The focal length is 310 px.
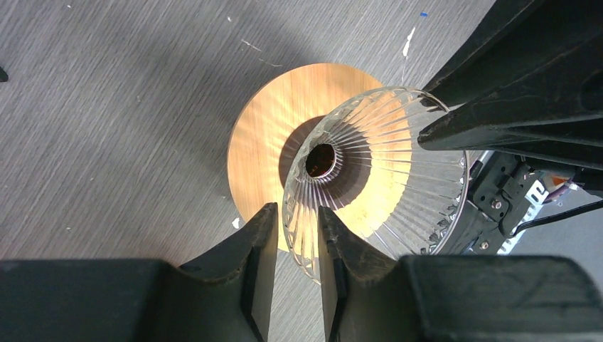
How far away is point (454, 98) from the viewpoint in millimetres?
133

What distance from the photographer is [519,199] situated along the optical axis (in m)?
0.367

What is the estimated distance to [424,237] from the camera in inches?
6.75

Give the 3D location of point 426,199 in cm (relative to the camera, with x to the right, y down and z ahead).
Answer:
(7.1, 1.5, 17.3)

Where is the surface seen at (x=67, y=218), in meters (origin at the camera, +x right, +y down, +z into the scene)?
(-0.184, 0.036, 0.239)

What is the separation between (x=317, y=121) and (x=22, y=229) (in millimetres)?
240

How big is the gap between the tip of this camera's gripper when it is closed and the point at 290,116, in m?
0.056

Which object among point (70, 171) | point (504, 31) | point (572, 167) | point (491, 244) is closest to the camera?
point (504, 31)

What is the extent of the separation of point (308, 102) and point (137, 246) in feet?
0.642

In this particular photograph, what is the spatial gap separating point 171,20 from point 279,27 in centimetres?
8.3

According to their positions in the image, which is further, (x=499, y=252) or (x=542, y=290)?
(x=499, y=252)

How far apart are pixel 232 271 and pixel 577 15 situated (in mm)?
115

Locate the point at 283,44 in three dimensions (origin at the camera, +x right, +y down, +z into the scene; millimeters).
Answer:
(-15, -107, 256)

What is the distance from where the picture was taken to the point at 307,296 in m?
0.322

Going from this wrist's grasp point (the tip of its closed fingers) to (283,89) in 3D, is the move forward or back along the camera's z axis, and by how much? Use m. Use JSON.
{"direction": "forward", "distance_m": 0.020}

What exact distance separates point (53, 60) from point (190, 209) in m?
0.146

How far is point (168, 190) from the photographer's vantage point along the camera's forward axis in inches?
10.12

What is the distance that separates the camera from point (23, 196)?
227 mm

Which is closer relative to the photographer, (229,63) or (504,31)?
(504,31)

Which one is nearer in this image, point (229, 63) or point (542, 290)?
point (542, 290)

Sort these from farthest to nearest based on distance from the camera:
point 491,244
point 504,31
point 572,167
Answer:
point 491,244 > point 572,167 > point 504,31

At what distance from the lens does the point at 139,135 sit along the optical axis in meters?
0.241

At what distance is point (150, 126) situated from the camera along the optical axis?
0.793ft

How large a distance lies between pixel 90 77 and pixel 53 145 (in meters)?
0.058

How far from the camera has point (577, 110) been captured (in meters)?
0.071

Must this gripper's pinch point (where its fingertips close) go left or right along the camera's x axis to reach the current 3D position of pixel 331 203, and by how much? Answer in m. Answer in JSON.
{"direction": "right", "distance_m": 0.021}

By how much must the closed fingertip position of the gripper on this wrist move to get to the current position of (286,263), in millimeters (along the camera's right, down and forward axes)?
(-12, 72, 156)
